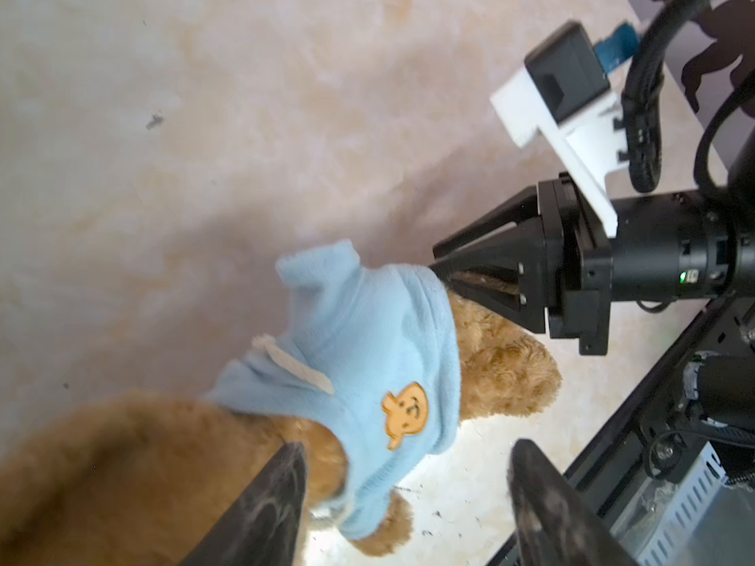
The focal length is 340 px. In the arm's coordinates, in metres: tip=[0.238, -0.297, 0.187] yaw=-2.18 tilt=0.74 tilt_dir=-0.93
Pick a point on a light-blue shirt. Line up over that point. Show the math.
Light-blue shirt: pixel (372, 326)
Going straight down, the gripper lands at: (360, 423)
Error right in the picture ~ 0.005 m
Error up in the picture ~ 0.040 m
Picture right, in the arm's axes = (cos(yaw), sin(yaw)) = (cos(-2.18), sin(-2.18)) = (-0.572, -0.820)
Picture up, in the arm's axes = (-sin(yaw), cos(yaw)) = (0.820, -0.572)
Move = error right * picture right + error up * picture up = 0.005 * (-0.572, -0.820) + 0.040 * (0.820, -0.572) = (0.030, -0.027) m
Goal = tip + move = (0.238, -0.297) + (0.030, -0.027) = (0.268, -0.324) m
Length of the move = sqrt(0.030**2 + (-0.027)**2) = 0.040 m
Lined up before the move (within 0.02 m)? 0.040 >= 0.02, so no
